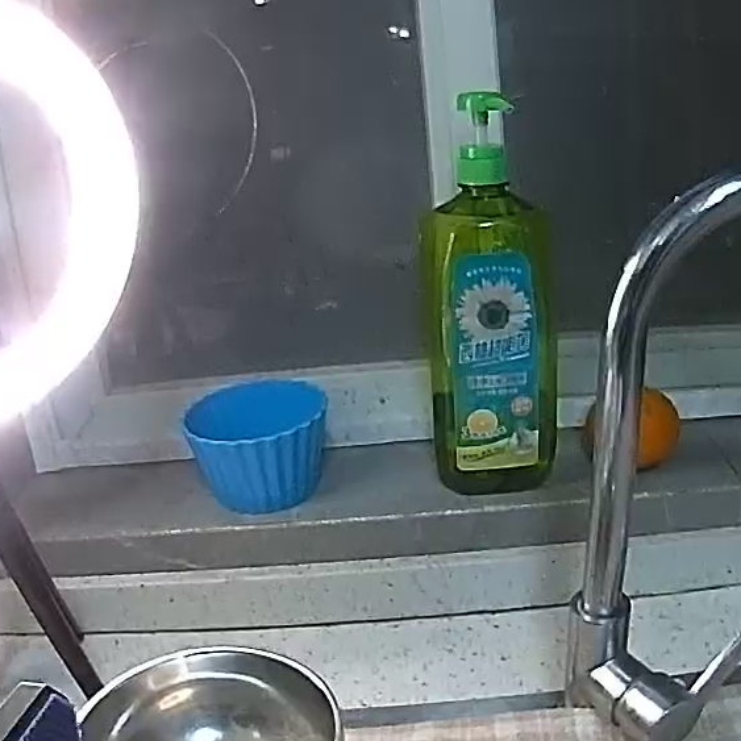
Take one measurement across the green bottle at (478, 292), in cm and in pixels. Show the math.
True size ≈ 8.6 cm
Edges: (422, 296), (550, 287)
Apparent size = √((550 − 422)² + (296 − 287)²) = 128 px
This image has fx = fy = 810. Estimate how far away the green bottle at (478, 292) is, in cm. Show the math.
Depth = focal length × true size ÷ apparent size = 810 × 8.6 ÷ 128 = 54.4 cm
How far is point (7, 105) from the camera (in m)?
0.541
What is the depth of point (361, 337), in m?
0.671
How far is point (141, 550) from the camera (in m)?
0.595
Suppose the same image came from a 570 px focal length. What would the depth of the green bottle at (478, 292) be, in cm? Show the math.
Depth = focal length × true size ÷ apparent size = 570 × 8.6 ÷ 128 = 38.3 cm
